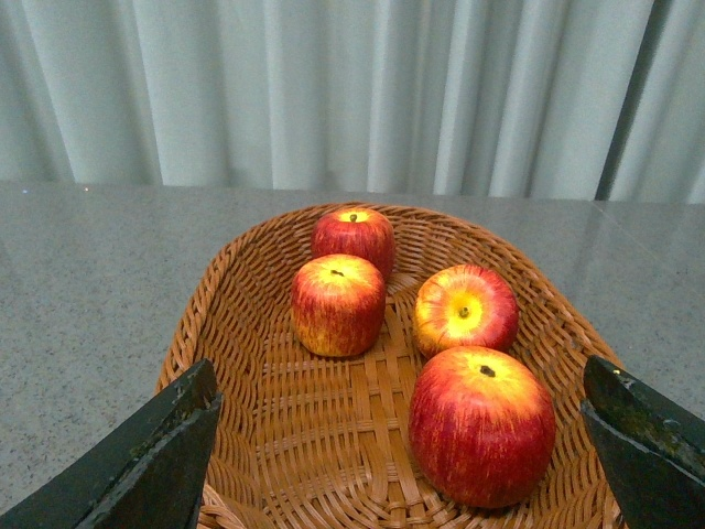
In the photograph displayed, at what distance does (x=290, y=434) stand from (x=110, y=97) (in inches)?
23.54

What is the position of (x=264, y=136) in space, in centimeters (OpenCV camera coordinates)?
(-12.8, -19.8, 64.5)

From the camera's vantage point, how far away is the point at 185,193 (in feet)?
2.117

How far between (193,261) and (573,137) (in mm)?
542

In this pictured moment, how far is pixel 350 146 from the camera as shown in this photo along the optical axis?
658mm

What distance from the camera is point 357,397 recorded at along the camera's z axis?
28.0 cm

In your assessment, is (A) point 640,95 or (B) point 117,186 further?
(B) point 117,186

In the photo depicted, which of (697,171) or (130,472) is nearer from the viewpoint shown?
(130,472)

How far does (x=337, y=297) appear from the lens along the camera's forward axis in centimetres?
28.1

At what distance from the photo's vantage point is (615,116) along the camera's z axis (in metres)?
0.596

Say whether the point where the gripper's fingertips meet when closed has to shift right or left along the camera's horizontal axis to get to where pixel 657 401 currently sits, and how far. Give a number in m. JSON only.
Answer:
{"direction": "right", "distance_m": 0.049}

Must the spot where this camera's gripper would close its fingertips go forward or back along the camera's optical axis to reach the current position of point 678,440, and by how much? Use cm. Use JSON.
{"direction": "back", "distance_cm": 2.9}

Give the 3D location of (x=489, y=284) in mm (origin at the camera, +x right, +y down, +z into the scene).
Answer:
(86, 9, 275)

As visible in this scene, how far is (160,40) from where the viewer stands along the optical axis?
55.7cm

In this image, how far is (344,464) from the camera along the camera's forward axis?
0.772ft

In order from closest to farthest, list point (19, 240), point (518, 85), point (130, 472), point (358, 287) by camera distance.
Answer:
point (130, 472), point (358, 287), point (19, 240), point (518, 85)

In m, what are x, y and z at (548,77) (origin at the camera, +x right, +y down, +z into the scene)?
(0.264, -0.260, 0.587)

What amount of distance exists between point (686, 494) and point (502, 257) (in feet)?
0.946

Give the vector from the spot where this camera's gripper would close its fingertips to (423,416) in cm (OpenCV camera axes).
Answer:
(2.4, 4.6, 10.3)

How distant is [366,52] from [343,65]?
0.039 meters

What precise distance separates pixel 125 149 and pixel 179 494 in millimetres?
706

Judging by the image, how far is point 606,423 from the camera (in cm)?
8.7

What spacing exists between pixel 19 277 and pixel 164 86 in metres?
0.309

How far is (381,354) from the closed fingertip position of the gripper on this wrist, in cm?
21.9

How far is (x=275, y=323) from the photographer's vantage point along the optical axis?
347 mm

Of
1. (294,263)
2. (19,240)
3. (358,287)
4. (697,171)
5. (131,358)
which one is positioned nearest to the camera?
(358,287)
